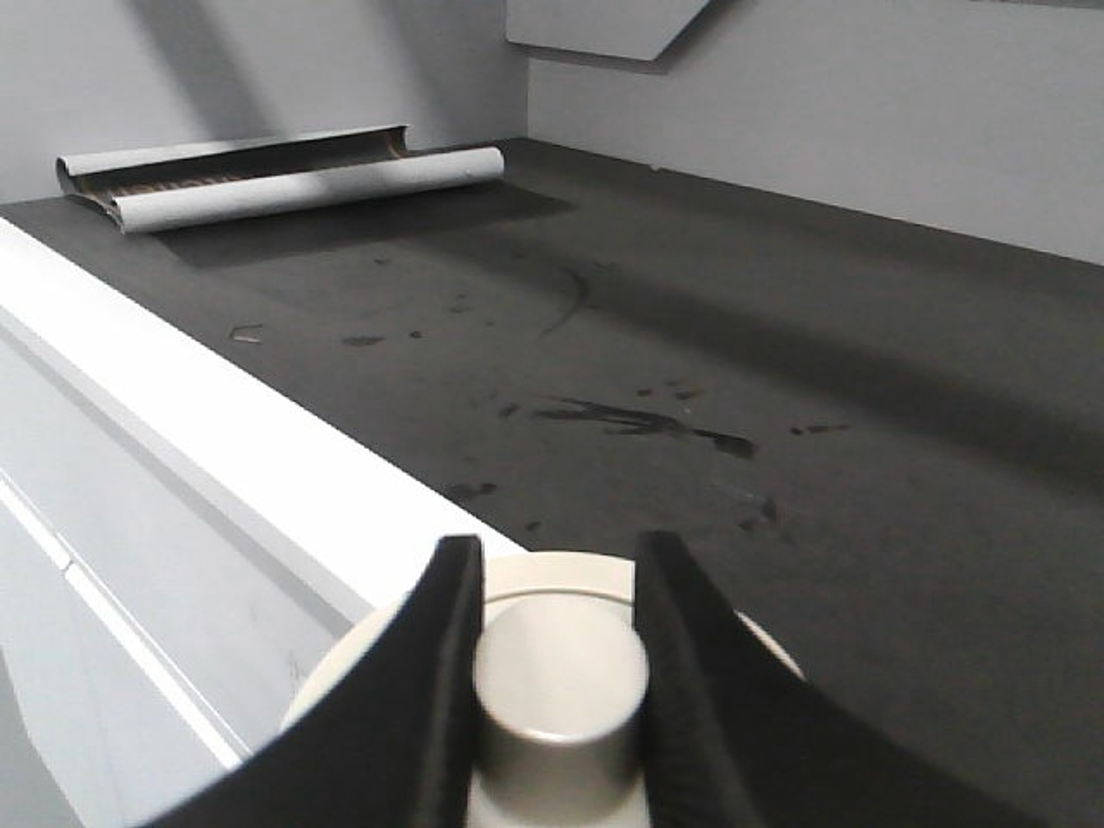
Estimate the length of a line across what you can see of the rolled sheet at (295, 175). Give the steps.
Actual size ≈ 44.1 cm
Endpoints: (74, 198), (503, 155)
Size in pixels = sqrt((503 - 74)^2 + (198 - 155)^2) = 431 px
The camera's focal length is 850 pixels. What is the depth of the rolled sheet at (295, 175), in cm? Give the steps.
Depth = focal length * actual size / size in pixels = 850 * 44.1 / 431 = 87.0 cm
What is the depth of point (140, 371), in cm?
47.8
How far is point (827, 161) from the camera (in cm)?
98.1
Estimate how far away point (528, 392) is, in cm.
52.1
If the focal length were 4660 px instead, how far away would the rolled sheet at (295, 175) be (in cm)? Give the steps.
Depth = focal length * actual size / size in pixels = 4660 * 44.1 / 431 = 476.8 cm
